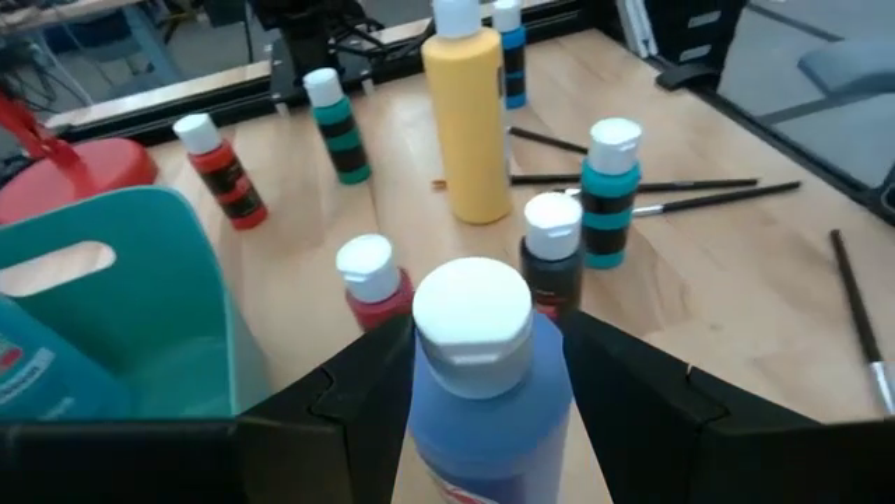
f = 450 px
Would an arrow drawn from the gripper pointing away from the teal bottle @ (330, 105) aim to the left or right? Answer in JSON. -> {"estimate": "right"}
From the camera's view, to sweep the teal bottle @ (330, 105) away from the gripper, do you sweep to the left? Answer in JSON. -> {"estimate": "yes"}
Holding the teal-blue bottle @ (610, 165) still, which way must the gripper be shifted, left or right as the camera sees it, to end up at the teal-blue bottle @ (610, 165)? Answer in JSON. -> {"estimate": "right"}
If the cap @ (473, 294) is ranked as less distant from the camera than the teal-blue bottle @ (610, 165), is that ranking correct or wrong? Answer in JSON. -> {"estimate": "correct"}
Which piece, right or left, would the cap @ (473, 294) land in if the picture were sliced top to bottom at a point between the cap @ (473, 294) and the teal-blue bottle @ (610, 165)? Answer in JSON. -> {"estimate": "left"}
